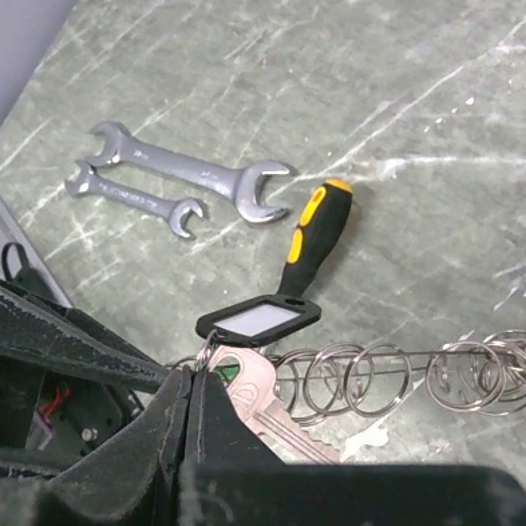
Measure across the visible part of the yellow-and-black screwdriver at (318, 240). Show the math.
True span ≈ 2.8 cm
Opposite edges: (294, 230), (333, 247)
Span in pixels = √((333 - 294)² + (247 - 230)²) = 43 px
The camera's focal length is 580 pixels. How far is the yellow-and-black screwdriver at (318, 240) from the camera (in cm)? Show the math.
Distance = focal length × true span / span in pixels = 580 × 2.8 / 43 = 37.8 cm
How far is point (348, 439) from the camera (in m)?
0.378
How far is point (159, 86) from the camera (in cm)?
50.9
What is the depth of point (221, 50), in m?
0.476
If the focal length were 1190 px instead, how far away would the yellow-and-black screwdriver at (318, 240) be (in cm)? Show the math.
Distance = focal length × true span / span in pixels = 1190 × 2.8 / 43 = 77.5 cm
